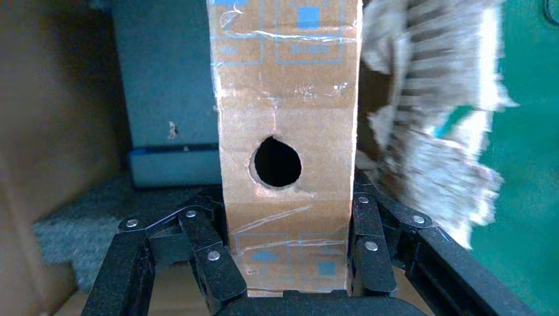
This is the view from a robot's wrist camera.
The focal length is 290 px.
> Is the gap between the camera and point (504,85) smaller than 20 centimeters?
No.
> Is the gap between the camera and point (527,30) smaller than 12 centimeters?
No.
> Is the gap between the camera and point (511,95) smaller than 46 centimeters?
Yes.
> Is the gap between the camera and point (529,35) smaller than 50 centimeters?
Yes.
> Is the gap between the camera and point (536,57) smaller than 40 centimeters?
Yes.
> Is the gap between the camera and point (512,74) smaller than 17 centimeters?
No.
